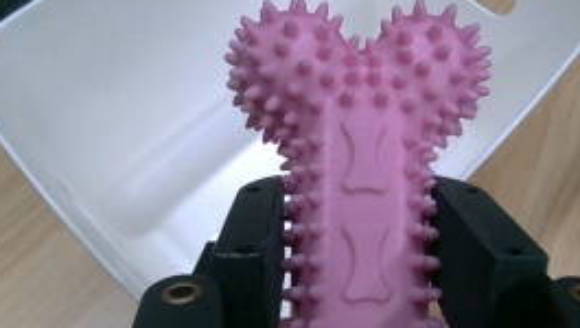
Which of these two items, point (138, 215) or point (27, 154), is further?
point (138, 215)

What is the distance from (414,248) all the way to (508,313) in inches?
0.68

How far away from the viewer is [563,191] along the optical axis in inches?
13.17

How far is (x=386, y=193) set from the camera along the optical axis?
7.8 cm

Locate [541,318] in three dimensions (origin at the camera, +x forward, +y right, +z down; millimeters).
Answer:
(66, 37, 22)

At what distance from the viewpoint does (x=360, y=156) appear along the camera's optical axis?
80 millimetres

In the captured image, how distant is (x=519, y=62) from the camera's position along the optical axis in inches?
11.59

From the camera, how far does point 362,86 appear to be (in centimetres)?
8.4

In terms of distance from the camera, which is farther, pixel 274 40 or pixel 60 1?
pixel 60 1

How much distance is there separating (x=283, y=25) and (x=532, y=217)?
300 millimetres

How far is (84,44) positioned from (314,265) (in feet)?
0.69

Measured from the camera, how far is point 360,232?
0.08 metres

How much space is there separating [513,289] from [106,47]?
0.779 feet

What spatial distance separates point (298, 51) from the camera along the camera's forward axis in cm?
8.6

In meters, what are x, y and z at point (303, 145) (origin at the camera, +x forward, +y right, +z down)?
(0.082, 0.002, -0.003)

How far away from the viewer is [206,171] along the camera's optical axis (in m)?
0.33

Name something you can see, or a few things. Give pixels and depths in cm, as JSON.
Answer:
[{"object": "pink spiked rubber bone toy", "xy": [362, 211], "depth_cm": 7.7}]

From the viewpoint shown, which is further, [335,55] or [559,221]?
[559,221]
